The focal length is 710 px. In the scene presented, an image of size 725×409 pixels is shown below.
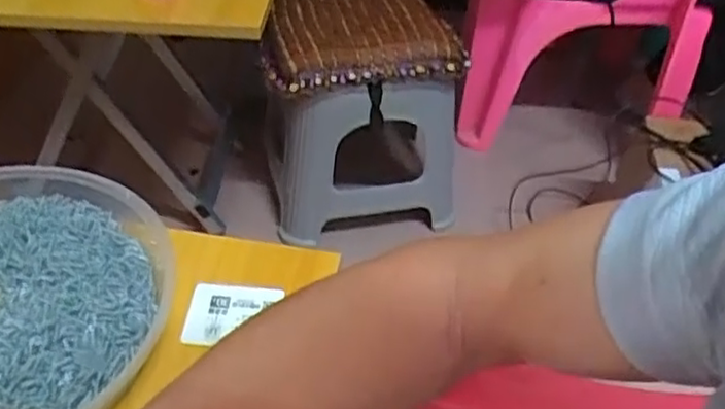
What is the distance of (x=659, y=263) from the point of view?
0.287 meters

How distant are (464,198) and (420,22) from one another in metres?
0.395

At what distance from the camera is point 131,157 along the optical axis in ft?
3.588

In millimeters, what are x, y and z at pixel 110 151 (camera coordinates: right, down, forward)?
(-400, -83, 1096)

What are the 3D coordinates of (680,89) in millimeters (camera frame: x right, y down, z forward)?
(569, -208, 1334)

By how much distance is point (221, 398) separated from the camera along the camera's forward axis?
12.28 inches

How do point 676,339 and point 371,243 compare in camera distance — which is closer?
point 676,339

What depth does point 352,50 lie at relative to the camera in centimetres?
102.0

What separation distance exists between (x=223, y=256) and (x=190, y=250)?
0.080 feet

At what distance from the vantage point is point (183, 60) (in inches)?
46.33

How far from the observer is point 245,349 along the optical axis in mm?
327

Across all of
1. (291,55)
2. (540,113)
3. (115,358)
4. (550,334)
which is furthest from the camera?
(540,113)

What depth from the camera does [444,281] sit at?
35.5cm

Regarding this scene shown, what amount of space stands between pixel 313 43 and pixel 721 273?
822mm

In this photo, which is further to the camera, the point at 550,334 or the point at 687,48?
the point at 687,48

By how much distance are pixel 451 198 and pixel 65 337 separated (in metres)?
0.992

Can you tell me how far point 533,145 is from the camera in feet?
4.825

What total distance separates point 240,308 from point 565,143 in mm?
1139

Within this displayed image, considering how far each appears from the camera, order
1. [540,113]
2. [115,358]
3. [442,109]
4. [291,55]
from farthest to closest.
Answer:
[540,113]
[442,109]
[291,55]
[115,358]

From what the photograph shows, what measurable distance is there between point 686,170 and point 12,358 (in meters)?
0.939

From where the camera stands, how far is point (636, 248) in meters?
0.296

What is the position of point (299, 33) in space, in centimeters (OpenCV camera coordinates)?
(-9.4, -25.0, 103.3)

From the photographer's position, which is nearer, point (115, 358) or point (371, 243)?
point (115, 358)
